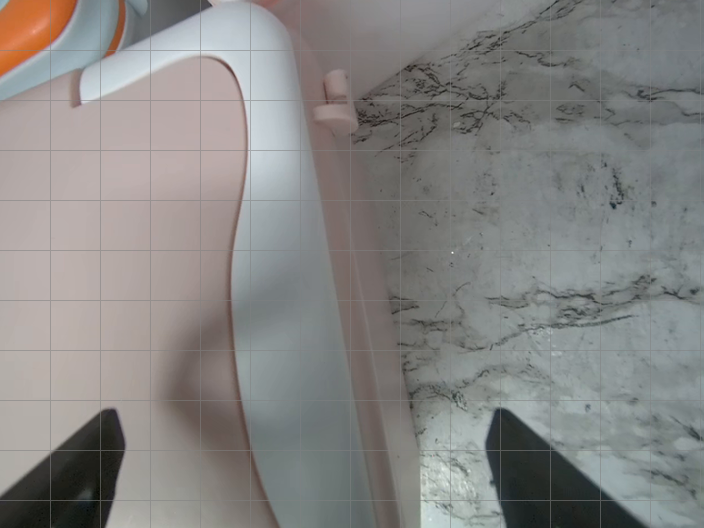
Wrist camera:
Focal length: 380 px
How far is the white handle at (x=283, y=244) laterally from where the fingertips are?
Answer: left 0.7 centimetres
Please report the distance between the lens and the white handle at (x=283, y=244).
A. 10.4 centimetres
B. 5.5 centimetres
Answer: A
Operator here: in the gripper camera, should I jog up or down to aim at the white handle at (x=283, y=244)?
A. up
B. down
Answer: A
